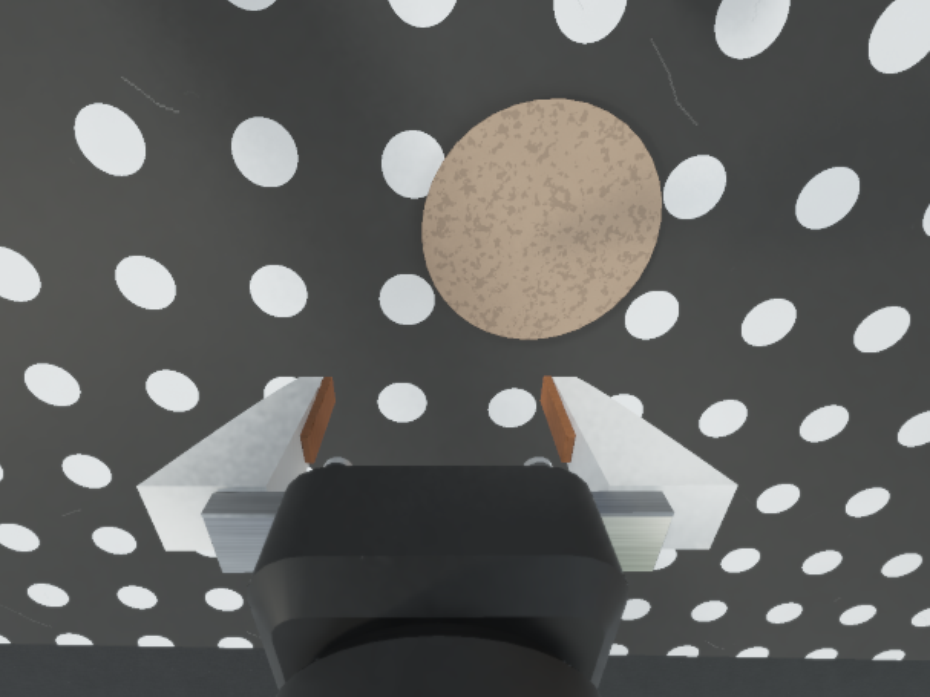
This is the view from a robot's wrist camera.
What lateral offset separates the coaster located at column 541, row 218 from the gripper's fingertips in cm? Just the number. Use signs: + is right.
4.2

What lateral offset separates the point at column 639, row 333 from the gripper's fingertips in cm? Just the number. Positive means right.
9.6

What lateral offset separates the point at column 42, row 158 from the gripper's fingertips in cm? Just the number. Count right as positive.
-15.1

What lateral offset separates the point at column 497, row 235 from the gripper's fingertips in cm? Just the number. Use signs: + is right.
2.5

